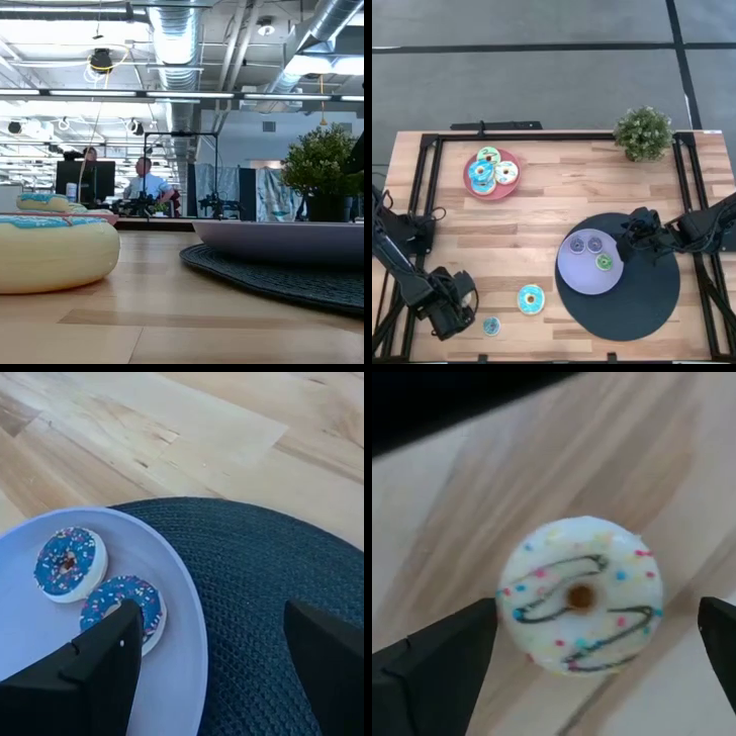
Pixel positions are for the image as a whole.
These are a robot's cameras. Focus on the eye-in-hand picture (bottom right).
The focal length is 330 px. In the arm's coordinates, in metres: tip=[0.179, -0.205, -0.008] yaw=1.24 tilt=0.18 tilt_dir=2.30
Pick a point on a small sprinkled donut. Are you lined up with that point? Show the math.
Small sprinkled donut: pixel (580, 594)
Where the gripper would land: (600, 614)
Offset right in the picture ≈ -0.008 m
Offset up in the picture ≈ 0.010 m
Picture right, in the arm's axes = (cos(yaw), sin(yaw)) = (cos(1.24), sin(1.24)) = (0.325, 0.946)
Picture up, in the arm's axes = (-sin(yaw), cos(yaw)) = (-0.946, 0.325)
Move = offset right * picture right + offset up * picture up = -0.008 * (0.325, 0.946) + 0.010 * (-0.946, 0.325) = (-0.012, -0.004) m
New position = tip + move = (0.179, -0.205) + (-0.012, -0.004) = (0.167, -0.209) m
Distance to move = sqrt((-0.012)^2 + (-0.004)^2) = 0.013 m
Lined up (within 0.02 m)? 0.013 < 0.02, so yes
